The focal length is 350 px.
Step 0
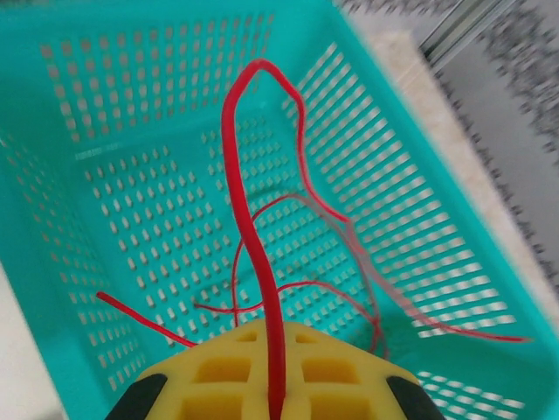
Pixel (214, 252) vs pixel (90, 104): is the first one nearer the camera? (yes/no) no
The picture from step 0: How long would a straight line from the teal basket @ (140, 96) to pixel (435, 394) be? The teal basket @ (140, 96) and pixel (435, 394) are 314mm apart.
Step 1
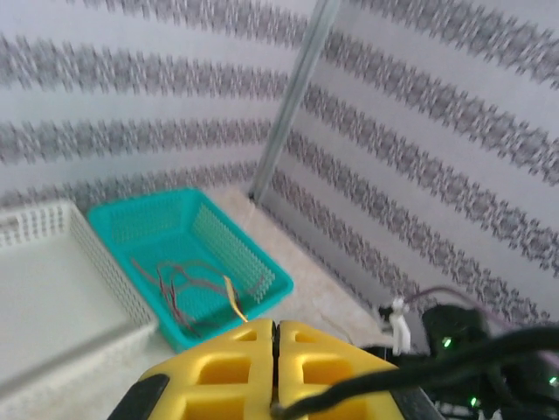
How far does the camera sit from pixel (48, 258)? Along the camera's viewing axis, pixel (48, 258) is 647mm out.
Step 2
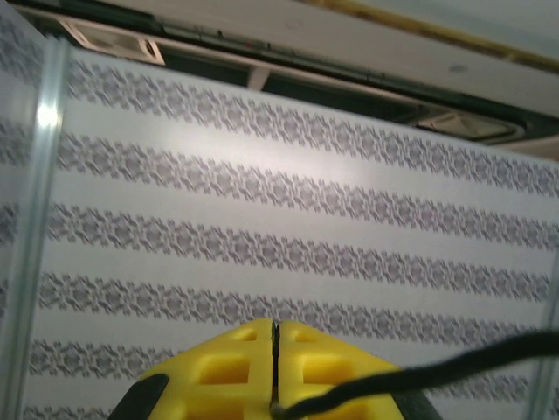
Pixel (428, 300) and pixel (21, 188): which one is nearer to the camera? Looking at pixel (428, 300) and pixel (21, 188), the camera sits closer to pixel (21, 188).
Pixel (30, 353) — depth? Pixel (30, 353) appears at a camera distance of 659mm.
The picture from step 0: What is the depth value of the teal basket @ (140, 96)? The depth at the teal basket @ (140, 96) is 249mm.
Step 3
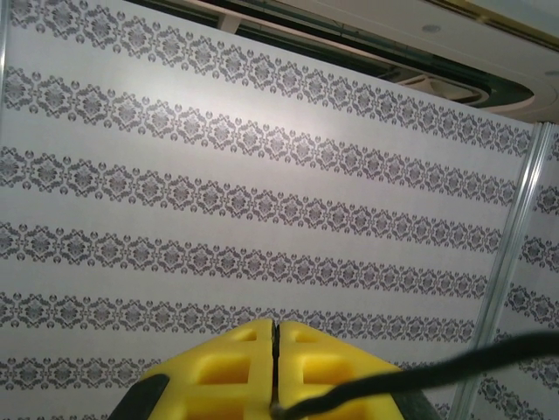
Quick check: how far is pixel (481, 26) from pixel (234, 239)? The vector from pixel (481, 26) to pixel (234, 239) has a length of 3047mm.
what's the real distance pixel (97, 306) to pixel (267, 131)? The Euclidean distance from pixel (97, 306) to pixel (267, 131) measures 497mm.
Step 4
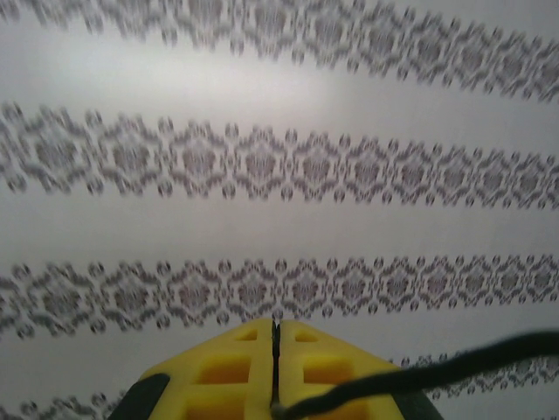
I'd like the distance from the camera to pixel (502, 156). Pixel (502, 156) has a depth from the camera of 419mm.
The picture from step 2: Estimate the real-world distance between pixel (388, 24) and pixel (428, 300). Between pixel (388, 24) and pixel (428, 300), the distance is 2402mm.
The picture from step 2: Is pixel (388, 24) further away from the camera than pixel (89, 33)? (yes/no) no
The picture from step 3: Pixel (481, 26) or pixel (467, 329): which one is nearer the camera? Of the two, pixel (481, 26) and pixel (467, 329), the one nearest the camera is pixel (467, 329).
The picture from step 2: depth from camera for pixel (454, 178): By my estimate, pixel (454, 178) is 805mm from the camera.
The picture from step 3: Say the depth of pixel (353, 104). From where the picture was taken, pixel (353, 104) is about 759mm away.
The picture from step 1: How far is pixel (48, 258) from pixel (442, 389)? Pixel (48, 258) and pixel (442, 389) are 687mm apart.
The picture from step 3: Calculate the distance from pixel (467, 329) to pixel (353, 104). In the real scene, pixel (467, 329) and pixel (353, 104) are separated by 718mm, point to point.
